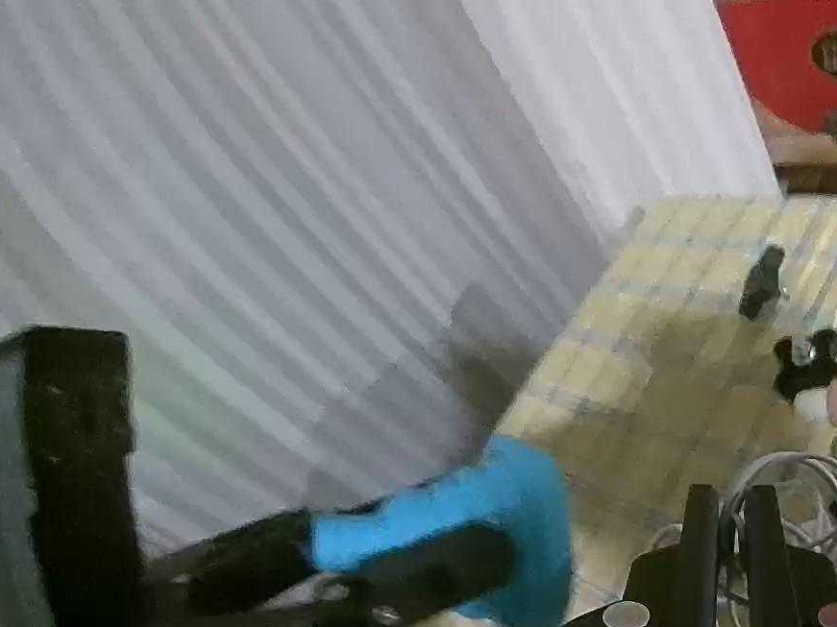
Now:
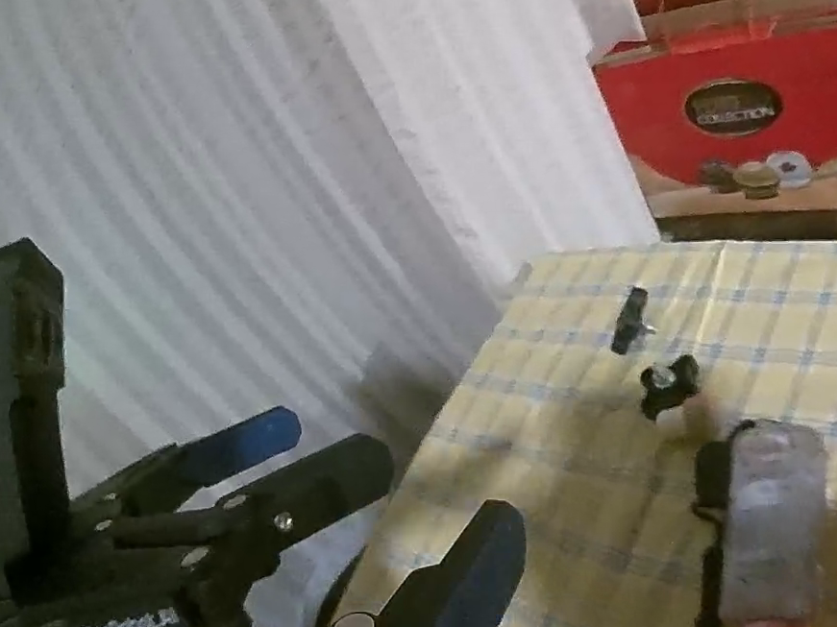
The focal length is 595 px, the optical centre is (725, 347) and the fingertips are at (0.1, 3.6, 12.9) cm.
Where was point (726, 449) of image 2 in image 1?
out of view
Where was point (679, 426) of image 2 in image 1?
[819, 409]
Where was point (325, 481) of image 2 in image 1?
[433, 568]
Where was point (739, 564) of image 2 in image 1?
out of view
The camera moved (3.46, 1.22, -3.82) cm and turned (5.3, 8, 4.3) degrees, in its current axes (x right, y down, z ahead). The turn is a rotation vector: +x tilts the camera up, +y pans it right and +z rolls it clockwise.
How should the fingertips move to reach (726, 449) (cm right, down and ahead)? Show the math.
In image 1: out of view, so can't triangulate
Depth by eye ≈ 30.4 cm
Right of the camera = (x - centre x) * depth / focal length = (726 - 725) * 30.4 / 595 = 0.1 cm
Down from the camera = (y - centre y) * depth / focal length = (449 - 347) * 30.4 / 595 = 5.2 cm
From the fingertips = (right, down, depth) - fingertips = (0.1, 5.2, 30.4) - (0.1, 3.6, 12.9) = (0.0, 1.6, 17.5) cm
Between the fingers? no
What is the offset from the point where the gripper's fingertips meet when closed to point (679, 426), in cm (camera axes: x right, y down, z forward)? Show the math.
In image 1: (819, 409)
Lens distortion: small
Corrected for the turn = (819, 409) rotated by (-5.3, -8, -4.3) degrees = (742, 460)
Parallax in x = 742 - 679 = 63 px
Pixels from centre = 742 - 725 = 17 px
Depth = (focal length * move right - pixels from centre * move ahead) / parallax = (595 * 3.46 - 17 * (-3.82)) / 63 = (2058.7 - (-64.94)) / 63 = 2123.64 / 63 = 33.7 cm
Right of the camera = (x - centre x) * depth / focal length = (679 - 725) * 33.7 / 595 = -2.6 cm
Down from the camera = (y - centre y) * depth / focal length = (426 - 347) * 33.7 / 595 = 4.5 cm
From the fingertips = (right, down, depth) - fingertips = (-2.6, 4.5, 33.7) - (0.1, 3.6, 12.9) = (-2.7, 0.9, 20.8) cm
Between the fingers? no
